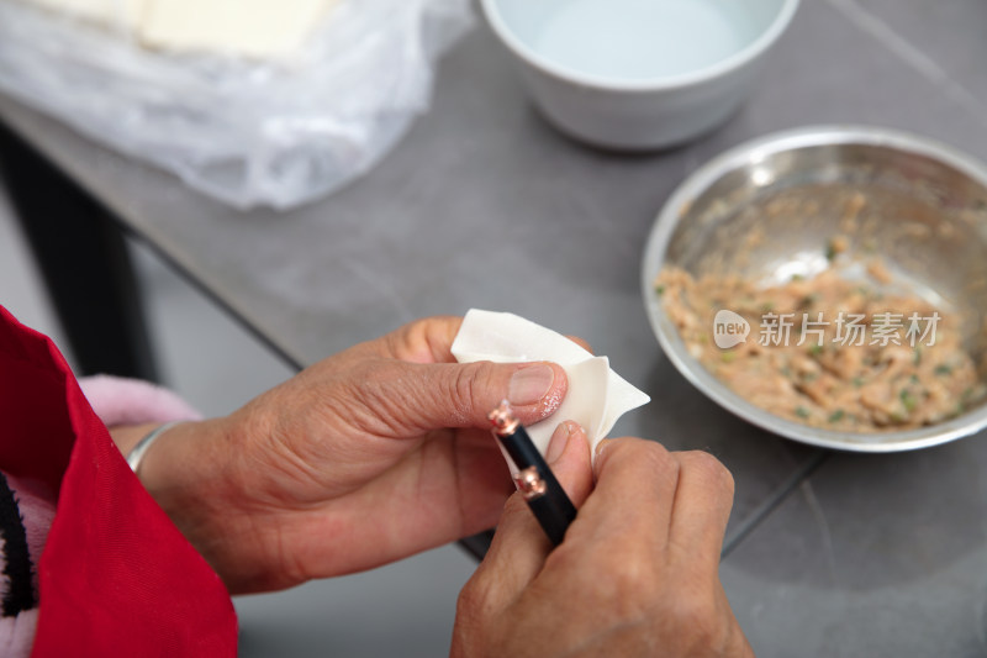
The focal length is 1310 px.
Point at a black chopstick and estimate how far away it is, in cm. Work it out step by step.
Position in the image: (533, 475)
Edges: (497, 408), (564, 536)
Span in the image = √((564 − 497)² + (536 − 408)²) = 144 px
True span ≈ 5.0 cm
Depth = focal length × true span ÷ span in the image = 1310 × 5.0 ÷ 144 = 45.5 cm
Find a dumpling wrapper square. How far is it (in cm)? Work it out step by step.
Position in the image: (550, 346)
Edges: (464, 319), (622, 415)
Span in the image = √((622 − 464)² + (415 − 319)²) = 185 px
True span ≈ 7.0 cm
Depth = focal length × true span ÷ span in the image = 1310 × 7.0 ÷ 185 = 49.6 cm
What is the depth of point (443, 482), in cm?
58.4
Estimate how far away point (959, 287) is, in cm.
63.1
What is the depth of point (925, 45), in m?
0.737
